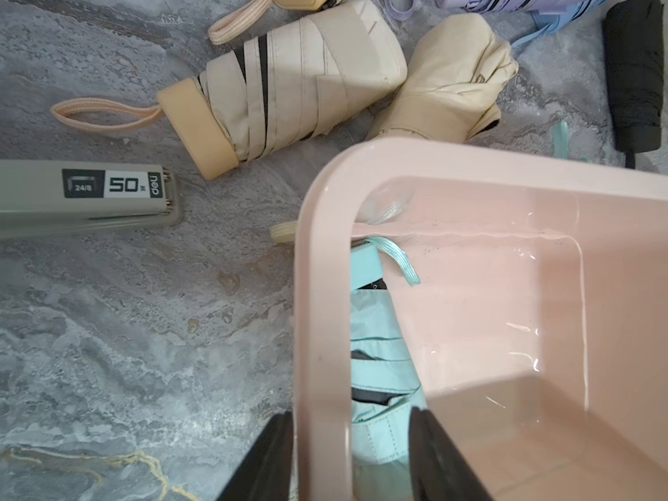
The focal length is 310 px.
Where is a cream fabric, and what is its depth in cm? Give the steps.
Position in the image: (461, 68)
Edge pixels: (408, 68), (499, 118)
Size in the image = sqrt((499 - 408)^2 + (118 - 68)^2) = 104 px
Actual size ≈ 7.3 cm
Depth = focal length * actual size / size in the image = 310 * 7.3 / 104 = 21.8 cm
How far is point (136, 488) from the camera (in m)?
0.184
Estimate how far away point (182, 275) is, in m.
0.197
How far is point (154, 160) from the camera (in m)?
0.193
